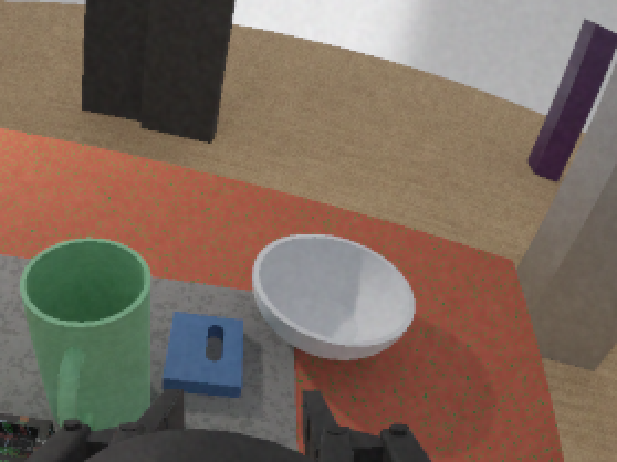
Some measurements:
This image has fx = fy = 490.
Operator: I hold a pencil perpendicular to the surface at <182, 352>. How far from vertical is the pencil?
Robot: 0 degrees
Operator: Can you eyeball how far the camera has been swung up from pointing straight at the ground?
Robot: 58 degrees
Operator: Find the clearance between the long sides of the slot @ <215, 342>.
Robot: 0.012 m
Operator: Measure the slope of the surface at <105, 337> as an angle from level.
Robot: 90 degrees
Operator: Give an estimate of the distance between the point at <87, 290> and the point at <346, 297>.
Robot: 0.225 m
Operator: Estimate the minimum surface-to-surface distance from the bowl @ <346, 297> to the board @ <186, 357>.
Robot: 0.015 m
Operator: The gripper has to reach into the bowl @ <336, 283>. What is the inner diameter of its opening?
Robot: 0.121 m
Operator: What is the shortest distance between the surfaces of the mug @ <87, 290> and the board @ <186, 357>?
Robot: 0.008 m
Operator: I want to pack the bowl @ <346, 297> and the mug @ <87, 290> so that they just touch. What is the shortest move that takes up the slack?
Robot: 0.088 m
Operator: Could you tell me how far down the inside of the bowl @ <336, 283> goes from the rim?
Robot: 0.043 m
